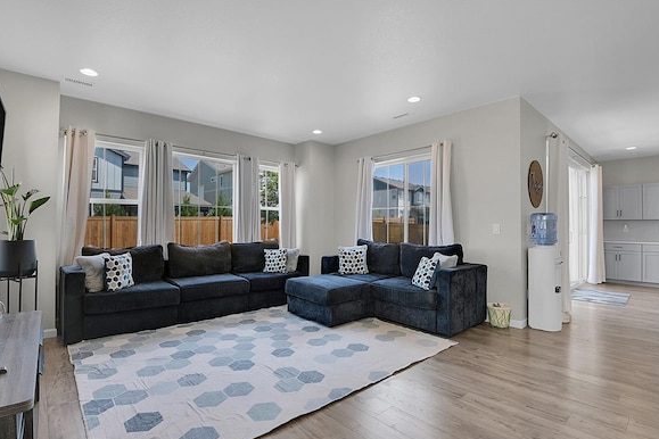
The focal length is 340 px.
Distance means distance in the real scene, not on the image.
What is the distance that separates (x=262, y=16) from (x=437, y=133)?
304cm

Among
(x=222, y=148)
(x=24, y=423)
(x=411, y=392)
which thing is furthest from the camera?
(x=222, y=148)

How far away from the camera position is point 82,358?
9.30ft

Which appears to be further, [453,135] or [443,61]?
[453,135]

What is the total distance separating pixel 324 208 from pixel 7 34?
4434 millimetres

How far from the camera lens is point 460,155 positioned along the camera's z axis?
14.6ft

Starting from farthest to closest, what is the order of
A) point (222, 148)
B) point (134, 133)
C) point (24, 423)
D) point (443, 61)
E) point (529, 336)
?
point (222, 148) > point (134, 133) > point (529, 336) > point (443, 61) > point (24, 423)

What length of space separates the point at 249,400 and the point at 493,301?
3165 mm

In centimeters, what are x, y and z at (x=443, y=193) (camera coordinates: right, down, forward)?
(150, -34, 452)

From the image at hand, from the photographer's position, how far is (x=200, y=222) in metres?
5.06

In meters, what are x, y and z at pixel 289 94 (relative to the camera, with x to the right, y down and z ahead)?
(-0.46, -1.42, 3.89)

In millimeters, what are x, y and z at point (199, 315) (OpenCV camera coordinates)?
(-1541, 1141, 3973)

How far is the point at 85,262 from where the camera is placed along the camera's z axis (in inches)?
135

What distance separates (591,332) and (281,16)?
14.5ft

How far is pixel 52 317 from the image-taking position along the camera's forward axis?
3474mm

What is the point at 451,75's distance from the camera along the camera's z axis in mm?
3356

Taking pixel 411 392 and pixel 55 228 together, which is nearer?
pixel 411 392

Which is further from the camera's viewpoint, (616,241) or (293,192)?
(616,241)

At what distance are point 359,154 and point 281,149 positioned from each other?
136 cm

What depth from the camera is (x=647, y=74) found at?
3.32 m

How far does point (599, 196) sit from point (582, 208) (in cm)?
36

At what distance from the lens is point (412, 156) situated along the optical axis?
202 inches

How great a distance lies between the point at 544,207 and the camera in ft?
15.0
